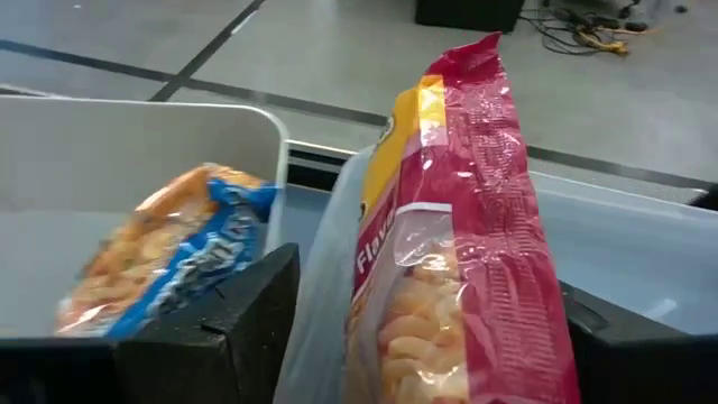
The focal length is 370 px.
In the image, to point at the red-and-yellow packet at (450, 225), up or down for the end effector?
Up.
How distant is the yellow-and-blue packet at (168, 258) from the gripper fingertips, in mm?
About 68 millimetres.
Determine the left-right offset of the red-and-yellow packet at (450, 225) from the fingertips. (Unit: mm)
8 millimetres right.
